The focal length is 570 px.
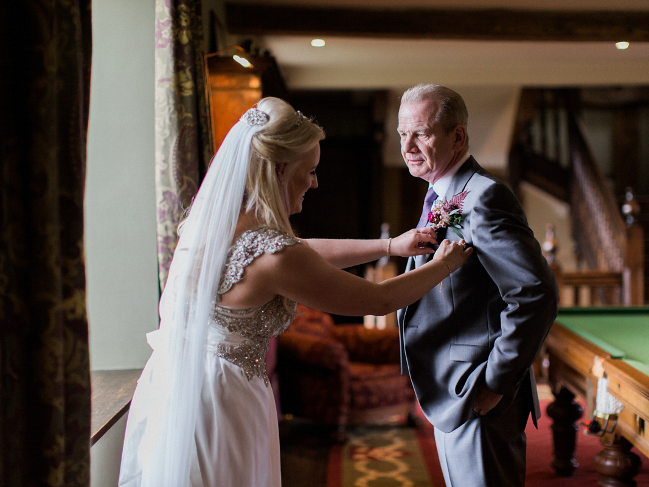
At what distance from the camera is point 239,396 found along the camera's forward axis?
1571mm

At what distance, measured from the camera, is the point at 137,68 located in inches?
99.5

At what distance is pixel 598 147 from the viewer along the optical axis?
446 inches

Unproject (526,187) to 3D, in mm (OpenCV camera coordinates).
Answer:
(3589, -989, 10103)

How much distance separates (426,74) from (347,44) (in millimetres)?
1336

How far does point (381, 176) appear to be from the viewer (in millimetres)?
8803

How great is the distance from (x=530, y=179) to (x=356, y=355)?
587 centimetres

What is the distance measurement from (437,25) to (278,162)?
401 centimetres

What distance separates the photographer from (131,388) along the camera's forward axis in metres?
2.28

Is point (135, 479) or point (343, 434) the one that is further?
point (343, 434)

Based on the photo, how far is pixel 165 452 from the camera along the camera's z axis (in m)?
1.53

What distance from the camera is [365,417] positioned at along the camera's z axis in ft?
14.4

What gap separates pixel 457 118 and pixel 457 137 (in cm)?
6

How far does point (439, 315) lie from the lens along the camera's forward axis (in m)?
1.75

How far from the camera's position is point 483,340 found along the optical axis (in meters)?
1.68

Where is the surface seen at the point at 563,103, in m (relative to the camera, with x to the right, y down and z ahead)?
(4.51, -2.63, 10.71)

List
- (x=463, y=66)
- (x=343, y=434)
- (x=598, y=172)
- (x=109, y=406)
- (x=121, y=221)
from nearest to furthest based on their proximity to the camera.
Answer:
(x=109, y=406)
(x=121, y=221)
(x=343, y=434)
(x=463, y=66)
(x=598, y=172)

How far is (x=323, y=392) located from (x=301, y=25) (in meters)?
3.09

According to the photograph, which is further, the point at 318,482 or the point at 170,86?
the point at 318,482

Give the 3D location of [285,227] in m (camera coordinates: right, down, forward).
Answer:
(-0.10, -0.04, 1.52)

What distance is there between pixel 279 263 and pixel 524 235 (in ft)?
2.27

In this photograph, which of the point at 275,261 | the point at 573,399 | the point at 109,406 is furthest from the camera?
the point at 573,399

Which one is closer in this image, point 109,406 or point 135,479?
point 135,479
